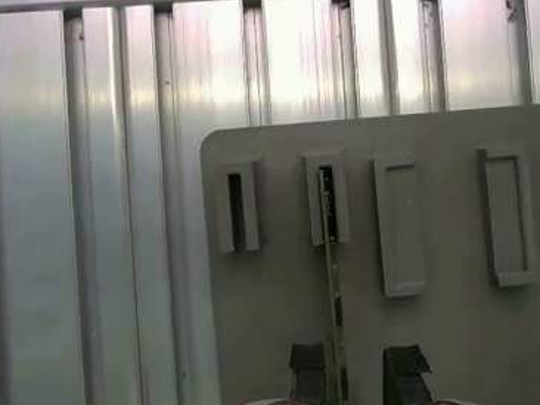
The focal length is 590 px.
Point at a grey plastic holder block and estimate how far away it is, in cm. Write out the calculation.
Position in the image: (508, 240)
Opposite edges: (501, 147), (512, 285)
Size in the image = √((512 − 501)² + (285 − 147)²) = 138 px
Real size ≈ 5.8 cm
Depth = focal length × real size ÷ size in the image = 590 × 5.8 ÷ 138 = 24.8 cm
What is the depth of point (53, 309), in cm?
25.5
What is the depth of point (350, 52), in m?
0.266
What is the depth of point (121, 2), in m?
0.264
